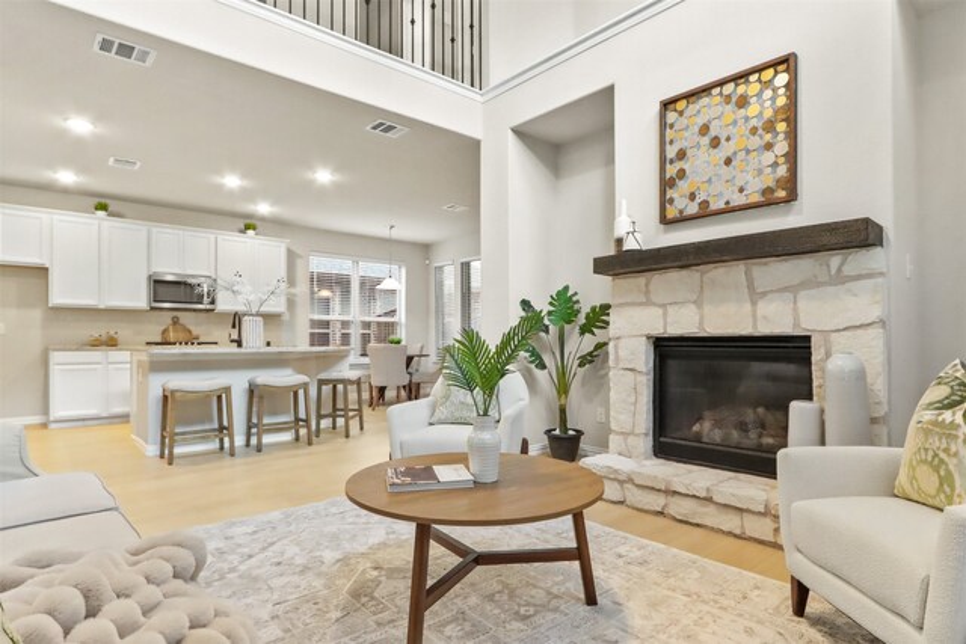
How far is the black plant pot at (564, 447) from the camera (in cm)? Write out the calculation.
Opposite edges: (544, 433), (583, 433)
Actual span ≈ 29.5 cm
Span in the image = 583 − 544 = 39 px
Focal length ≈ 520 px
Depth = focal length × actual span ÷ span in the image = 520 × 29.5 ÷ 39 = 393.3 cm
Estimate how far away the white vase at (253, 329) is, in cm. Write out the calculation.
Opposite edges: (252, 315), (252, 348)
Actual span ≈ 32.4 cm
Span in the image = 348 − 315 = 33 px
Depth = focal length × actual span ÷ span in the image = 520 × 32.4 ÷ 33 = 510.5 cm
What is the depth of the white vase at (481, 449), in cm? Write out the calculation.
Opposite edges: (483, 415), (483, 483)
Actual span ≈ 25.0 cm
Span in the image = 483 − 415 = 68 px
Depth = focal length × actual span ÷ span in the image = 520 × 25.0 ÷ 68 = 191.2 cm
